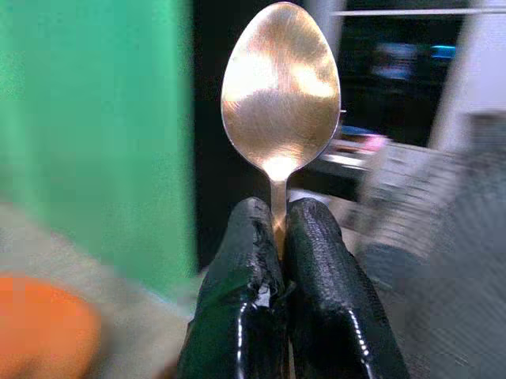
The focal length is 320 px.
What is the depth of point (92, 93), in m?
0.259
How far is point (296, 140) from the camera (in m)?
0.118
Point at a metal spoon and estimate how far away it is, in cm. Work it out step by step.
Pixel: (281, 106)
Opposite edges: (222, 104), (324, 147)
Size in the image = sqrt((324 - 222)**2 + (147 - 104)**2) = 111 px
Physical size ~ 4.1 cm
Distance = focal length * physical size / size in the image = 320 * 4.1 / 111 = 11.8 cm
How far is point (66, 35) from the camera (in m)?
0.256
